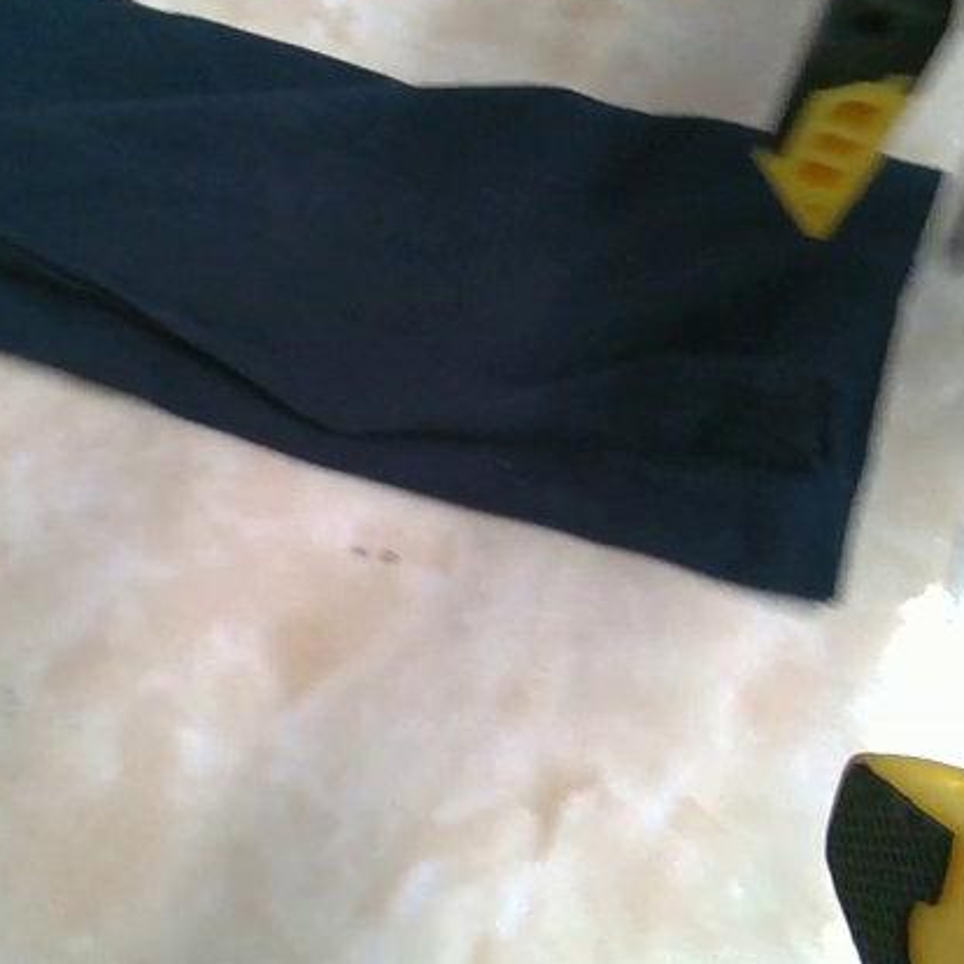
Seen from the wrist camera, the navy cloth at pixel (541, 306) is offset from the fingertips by 5 centimeters to the right.
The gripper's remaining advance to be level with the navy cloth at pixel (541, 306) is 23 centimeters.
